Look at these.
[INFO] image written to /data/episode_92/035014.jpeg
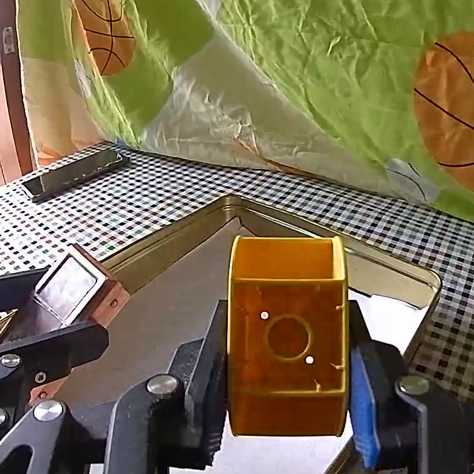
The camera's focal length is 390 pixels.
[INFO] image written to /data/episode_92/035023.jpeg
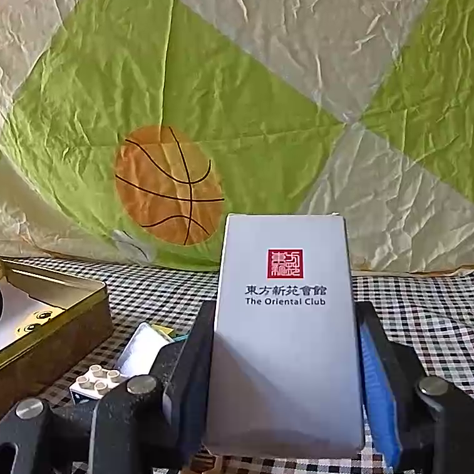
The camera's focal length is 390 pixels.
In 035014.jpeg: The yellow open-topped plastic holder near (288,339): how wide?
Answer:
3.2 centimeters, roughly.
